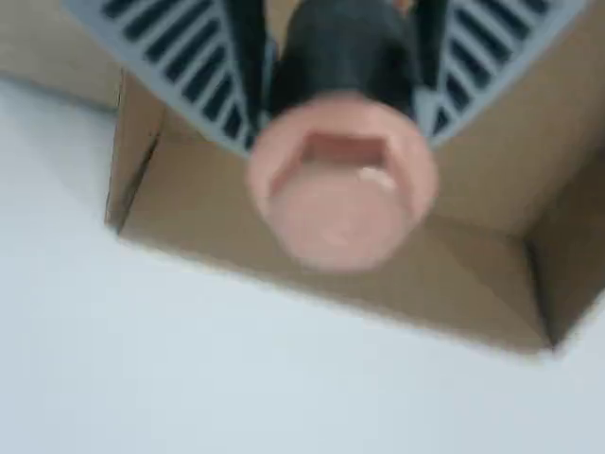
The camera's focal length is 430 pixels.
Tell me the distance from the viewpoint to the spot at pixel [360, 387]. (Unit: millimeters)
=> 293 millimeters
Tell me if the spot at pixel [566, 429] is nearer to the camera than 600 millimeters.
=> Yes
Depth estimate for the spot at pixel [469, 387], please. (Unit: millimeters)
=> 291 millimeters
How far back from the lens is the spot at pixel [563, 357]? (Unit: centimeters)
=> 29.7 centimeters
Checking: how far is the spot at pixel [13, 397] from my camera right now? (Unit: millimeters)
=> 287 millimeters
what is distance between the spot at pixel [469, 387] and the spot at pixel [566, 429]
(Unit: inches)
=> 2.4 inches
